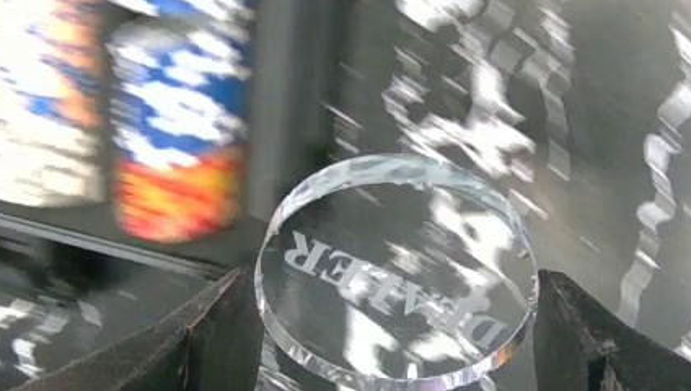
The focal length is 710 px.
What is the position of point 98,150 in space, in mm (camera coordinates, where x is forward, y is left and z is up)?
(249, 82, 15)

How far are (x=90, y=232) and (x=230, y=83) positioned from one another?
0.266 ft

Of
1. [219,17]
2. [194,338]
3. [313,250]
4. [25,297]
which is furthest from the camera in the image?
[25,297]

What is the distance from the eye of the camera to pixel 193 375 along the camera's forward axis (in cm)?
10.1

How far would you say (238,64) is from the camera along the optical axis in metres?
0.221

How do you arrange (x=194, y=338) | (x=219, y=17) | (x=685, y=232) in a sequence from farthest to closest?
(x=685, y=232)
(x=219, y=17)
(x=194, y=338)

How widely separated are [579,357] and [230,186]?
16.0cm

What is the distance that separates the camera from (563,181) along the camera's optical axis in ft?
0.805

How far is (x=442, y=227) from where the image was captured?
0.131 metres

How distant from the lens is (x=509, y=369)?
0.273 metres

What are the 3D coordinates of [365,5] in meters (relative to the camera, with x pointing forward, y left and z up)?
(0.256, -0.008, 0.068)

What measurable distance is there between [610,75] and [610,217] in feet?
0.164

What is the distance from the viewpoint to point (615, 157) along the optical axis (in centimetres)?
23.6

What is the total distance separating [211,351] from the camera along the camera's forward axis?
0.109m

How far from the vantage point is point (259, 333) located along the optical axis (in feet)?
0.459

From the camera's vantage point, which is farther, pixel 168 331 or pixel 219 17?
pixel 219 17

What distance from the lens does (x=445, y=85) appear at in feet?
0.828

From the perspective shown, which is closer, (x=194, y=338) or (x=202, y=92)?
(x=194, y=338)

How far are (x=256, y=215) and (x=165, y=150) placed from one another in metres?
0.035

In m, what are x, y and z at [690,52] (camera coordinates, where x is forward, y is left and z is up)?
(0.219, -0.113, 0.047)

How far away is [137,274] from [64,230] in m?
0.067

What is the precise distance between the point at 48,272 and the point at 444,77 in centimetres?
17.8

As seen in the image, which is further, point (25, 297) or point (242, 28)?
point (25, 297)
